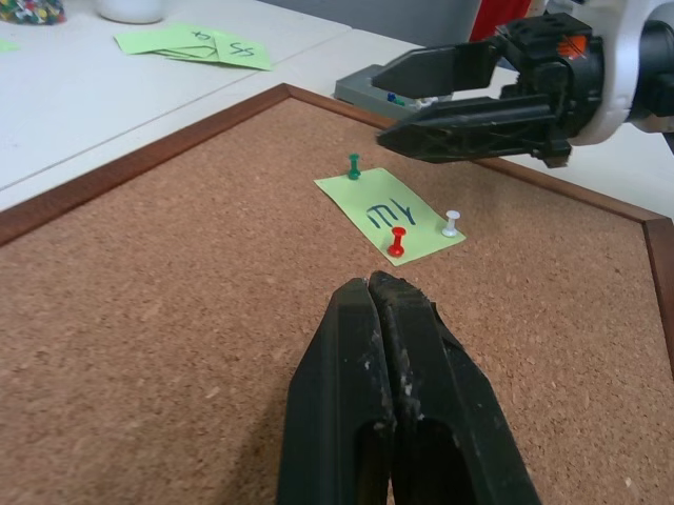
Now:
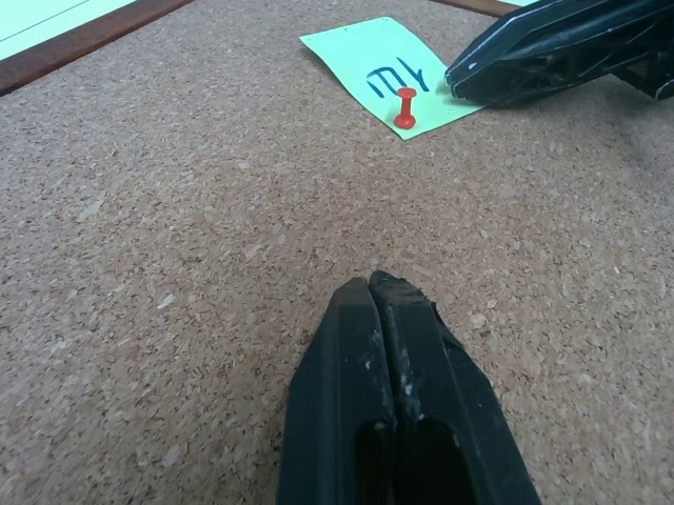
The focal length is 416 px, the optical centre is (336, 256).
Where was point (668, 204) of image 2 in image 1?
[593, 330]
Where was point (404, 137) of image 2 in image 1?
[395, 264]
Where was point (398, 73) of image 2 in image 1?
[391, 209]
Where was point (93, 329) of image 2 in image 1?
[157, 412]
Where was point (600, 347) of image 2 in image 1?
[538, 445]
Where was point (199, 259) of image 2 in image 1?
[238, 358]
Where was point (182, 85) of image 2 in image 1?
[221, 206]
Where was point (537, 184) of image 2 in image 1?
[496, 309]
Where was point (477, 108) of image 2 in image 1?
[453, 243]
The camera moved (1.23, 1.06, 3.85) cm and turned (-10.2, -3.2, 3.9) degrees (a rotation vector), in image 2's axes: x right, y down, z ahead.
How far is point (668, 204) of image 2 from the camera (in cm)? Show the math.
Same point in image 1: (593, 330)
Lens distortion: small
Without the rotation = (593, 330) rotated by (10.2, 3.2, -3.9) degrees = (625, 238)
Shift in x = 625 − 668 = -43 px
Pixels from centre = 625 − 336 = 289 px
Depth = (focal length × move right − pixels from centre × move ahead) / shift = (416 × 1.23 − 289 × 3.85) / (-43) = (511.68 − 1112.65) / (-43) = -600.97 / (-43) = 14.0 cm
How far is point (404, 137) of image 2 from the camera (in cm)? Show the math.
Same point in image 1: (395, 264)
Lens distortion: small
Without the rotation = (395, 264) rotated by (10.2, 3.2, -3.9) degrees = (418, 184)
Shift in y = 184 − 137 = 47 px
Pixels from centre = 184 − 256 = -72 px
Depth = (focal length × move down − pixels from centre × move ahead) / shift = (416 × 1.06 − (-72) × 3.85) / 47 = (440.96 − (-277.2)) / 47 = 718.16 / 47 = 15.3 cm
